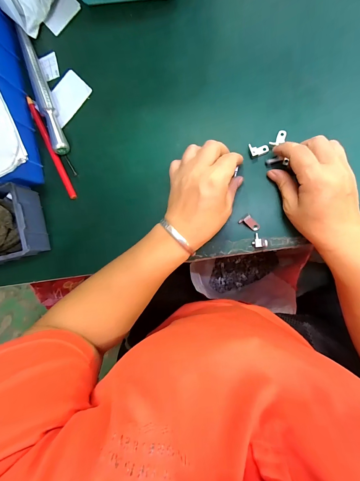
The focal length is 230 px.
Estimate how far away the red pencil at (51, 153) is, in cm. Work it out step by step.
Opposite edges: (27, 96), (74, 199)
Actual size across the view ≈ 16.5 cm
Size in pixels = √((74 − 27)² + (199 − 96)²) = 113 px
Distance from the camera = focal length × actual size ÷ size in pixels = 230 × 16.5 ÷ 113 = 33.6 cm
